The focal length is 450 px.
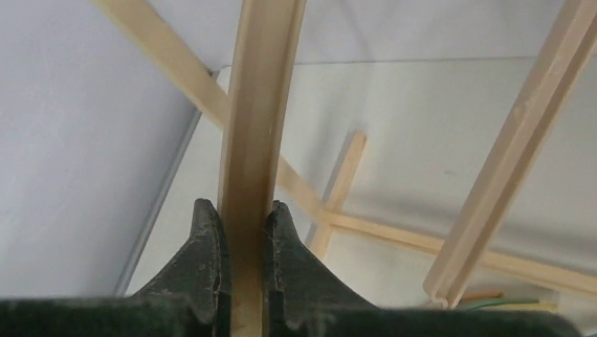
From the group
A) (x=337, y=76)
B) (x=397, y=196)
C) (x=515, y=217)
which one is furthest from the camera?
(x=337, y=76)

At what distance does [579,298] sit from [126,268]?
662 mm

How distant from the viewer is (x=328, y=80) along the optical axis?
2.419 ft

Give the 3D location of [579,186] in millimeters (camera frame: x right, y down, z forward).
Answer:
(305, 19, 522)

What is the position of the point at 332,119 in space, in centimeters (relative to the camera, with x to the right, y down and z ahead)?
(5.0, -7.5, 70.0)

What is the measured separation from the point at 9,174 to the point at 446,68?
2.103 ft

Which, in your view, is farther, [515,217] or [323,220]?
[323,220]

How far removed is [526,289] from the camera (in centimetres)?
49.8

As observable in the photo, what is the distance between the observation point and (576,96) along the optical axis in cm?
56.6

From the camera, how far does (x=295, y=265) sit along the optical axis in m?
0.093

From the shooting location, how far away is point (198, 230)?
108 mm

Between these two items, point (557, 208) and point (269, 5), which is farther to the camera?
point (557, 208)

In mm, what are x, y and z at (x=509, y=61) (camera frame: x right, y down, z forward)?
(278, -143, 623)

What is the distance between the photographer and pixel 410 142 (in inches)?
24.76

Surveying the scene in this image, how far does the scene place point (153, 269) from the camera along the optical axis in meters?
0.719

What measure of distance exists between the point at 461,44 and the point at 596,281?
0.325 m

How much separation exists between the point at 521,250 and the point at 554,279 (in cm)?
4.2

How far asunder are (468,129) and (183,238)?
45.2 cm

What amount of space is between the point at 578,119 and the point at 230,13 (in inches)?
19.48

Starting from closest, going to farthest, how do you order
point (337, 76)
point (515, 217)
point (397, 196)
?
point (515, 217), point (397, 196), point (337, 76)

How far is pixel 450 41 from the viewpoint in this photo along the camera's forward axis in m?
0.626

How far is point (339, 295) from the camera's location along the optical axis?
0.080 metres

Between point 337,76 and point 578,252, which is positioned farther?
point 337,76
